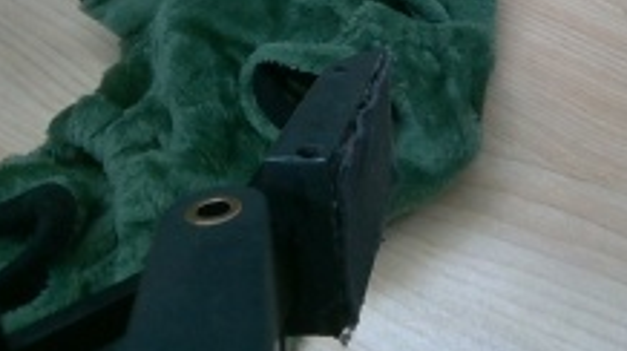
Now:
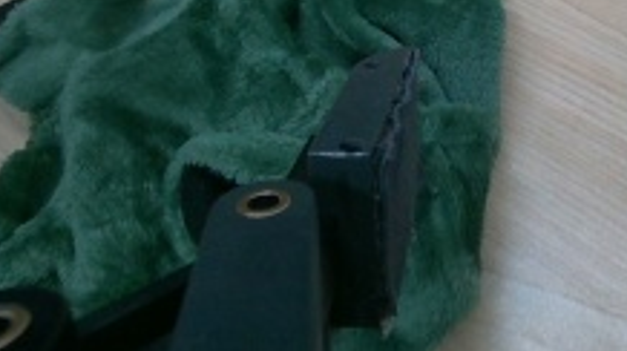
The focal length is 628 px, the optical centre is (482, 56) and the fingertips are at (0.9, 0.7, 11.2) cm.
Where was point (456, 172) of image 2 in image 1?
[464, 64]
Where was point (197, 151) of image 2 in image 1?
[267, 51]
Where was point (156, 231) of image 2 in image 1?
[234, 112]
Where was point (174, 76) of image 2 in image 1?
[242, 8]
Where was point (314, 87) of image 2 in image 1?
[354, 13]
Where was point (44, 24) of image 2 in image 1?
out of view
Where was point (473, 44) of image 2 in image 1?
out of view
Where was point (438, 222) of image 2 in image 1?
[452, 90]
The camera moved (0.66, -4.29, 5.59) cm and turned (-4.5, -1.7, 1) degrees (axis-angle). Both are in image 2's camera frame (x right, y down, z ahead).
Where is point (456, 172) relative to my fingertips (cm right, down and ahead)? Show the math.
Match in image 1: (464, 64)
Lens distortion: small
With the camera's turn undone = (464, 64) rotated by (4.5, 1.7, -1) degrees = (482, 15)
Parallax in y = 15 - 172 = -157 px
Pixels from centre = 15 - 56 = -41 px
Depth = (focal length × move down - pixels from centre × move ahead) / parallax = (628 × (-4.29) - (-41) × 5.59) / (-157) = (-2694.12 - (-229.19)) / (-157) = -2464.93 / (-157) = 15.7 cm
Right of the camera = (x - centre x) × depth / focal length = (456 - 482) × 15.7 / 628 = -0.7 cm
Down from the camera = (y - centre y) × depth / focal length = (172 - 56) × 15.7 / 628 = 2.9 cm
Offset = (right, down, depth) - fingertips = (-0.7, 2.9, 15.7) - (0.9, 0.7, 11.2) = (-1.6, 2.2, 4.5) cm
If I closed now, would that point be between the fingertips? no
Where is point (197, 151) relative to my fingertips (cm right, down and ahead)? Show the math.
Match in image 1: (267, 51)
Lens distortion: small
With the camera's turn undone = (267, 51) rotated by (4.5, 1.7, -1) degrees = (286, 5)
Parallax in y = 5 - 151 = -146 px
Pixels from centre = 5 - 56 = -51 px
Depth = (focal length × move down - pixels from centre × move ahead) / parallax = (628 × (-4.29) - (-51) × 5.59) / (-146) = (-2694.12 - (-285.09)) / (-146) = -2409.03 / (-146) = 16.5 cm
Right of the camera = (x - centre x) × depth / focal length = (197 - 482) × 16.5 / 628 = -7.5 cm
Down from the camera = (y - centre y) × depth / focal length = (151 - 56) × 16.5 / 628 = 2.5 cm
Offset = (right, down, depth) - fingertips = (-7.5, 2.5, 16.5) - (0.9, 0.7, 11.2) = (-8.4, 1.8, 5.3) cm
If I closed now, would that point be between the fingertips? no
